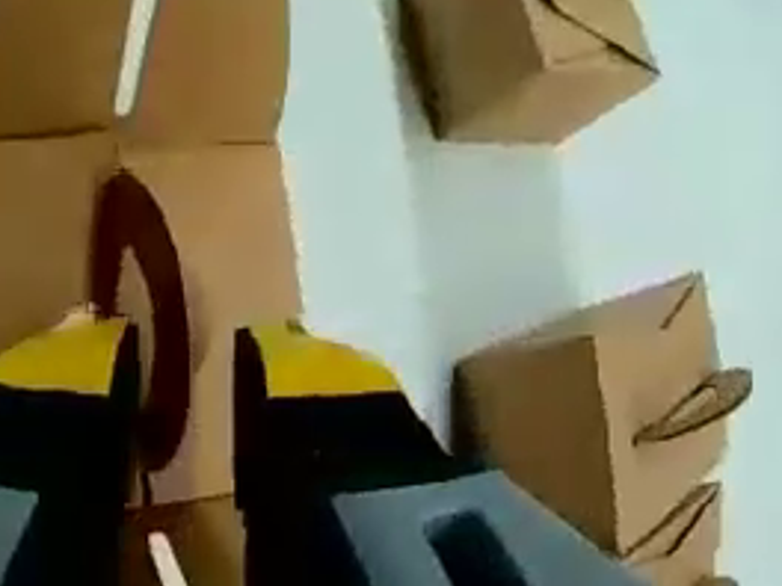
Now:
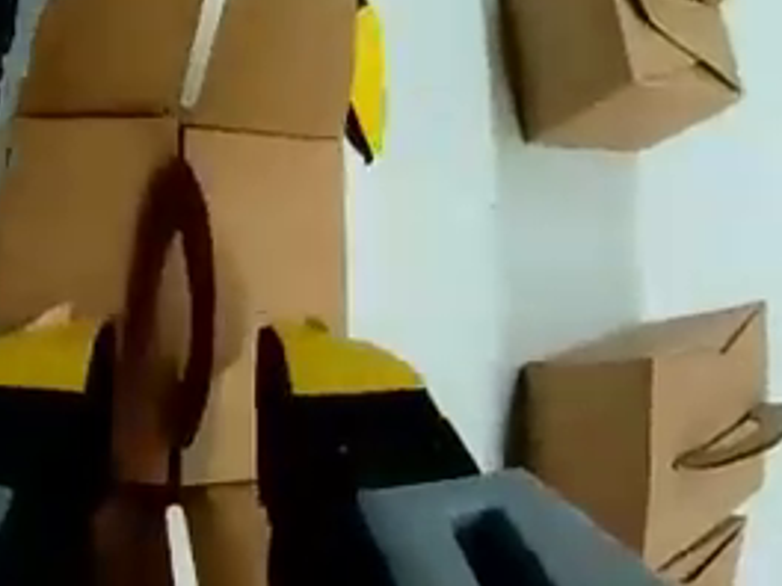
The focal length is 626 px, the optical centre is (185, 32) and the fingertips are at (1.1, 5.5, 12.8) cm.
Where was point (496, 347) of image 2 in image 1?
[428, 344]
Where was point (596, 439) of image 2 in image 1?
[546, 425]
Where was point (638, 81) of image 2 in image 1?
[548, 65]
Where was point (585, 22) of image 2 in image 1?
[488, 14]
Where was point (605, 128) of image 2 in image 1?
[519, 119]
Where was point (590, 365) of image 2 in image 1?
[530, 351]
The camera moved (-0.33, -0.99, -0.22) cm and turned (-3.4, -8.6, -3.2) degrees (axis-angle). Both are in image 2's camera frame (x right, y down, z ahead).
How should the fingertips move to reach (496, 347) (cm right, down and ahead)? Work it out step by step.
Match in image 1: (428, 344)
Lens distortion: too large to triangulate
Depth by eye ~ 23.1 cm
Right of the camera ~ 14.0 cm
Down from the camera ~ 14.2 cm
Offset = (right, down, depth) - fingertips = (14.0, 14.2, 23.1) - (1.1, 5.5, 12.8) = (12.9, 8.7, 10.3) cm
If I closed now, would that point be between the fingertips? no
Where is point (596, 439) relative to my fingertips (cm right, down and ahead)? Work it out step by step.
Match in image 1: (546, 425)
Lens distortion: too large to triangulate
Depth by eye ~ 16.5 cm
Right of the camera ~ 16.1 cm
Down from the camera ~ 15.9 cm
Offset = (right, down, depth) - fingertips = (16.1, 15.9, 16.5) - (1.1, 5.5, 12.8) = (15.0, 10.4, 3.7) cm
If I closed now, would that point be between the fingertips? no
